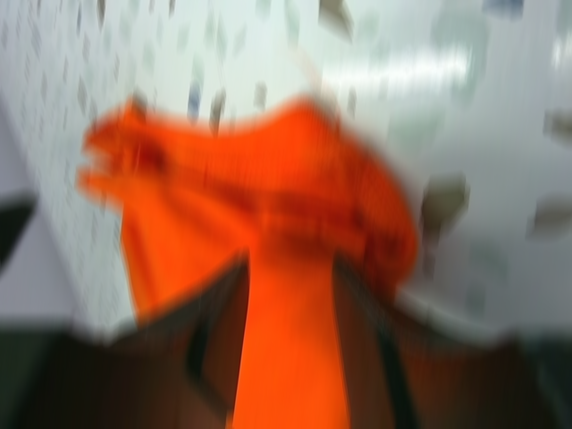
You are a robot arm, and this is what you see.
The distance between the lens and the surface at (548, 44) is 9 cm.
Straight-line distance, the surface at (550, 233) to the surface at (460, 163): 3 cm.
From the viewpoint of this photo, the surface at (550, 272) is 11 cm away.
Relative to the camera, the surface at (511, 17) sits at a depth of 9 cm.
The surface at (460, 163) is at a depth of 11 cm.
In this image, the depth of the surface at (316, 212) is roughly 15 cm.
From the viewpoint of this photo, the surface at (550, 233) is 10 cm away.
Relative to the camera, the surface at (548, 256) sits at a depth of 10 cm.
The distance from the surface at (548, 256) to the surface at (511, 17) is 7 cm.
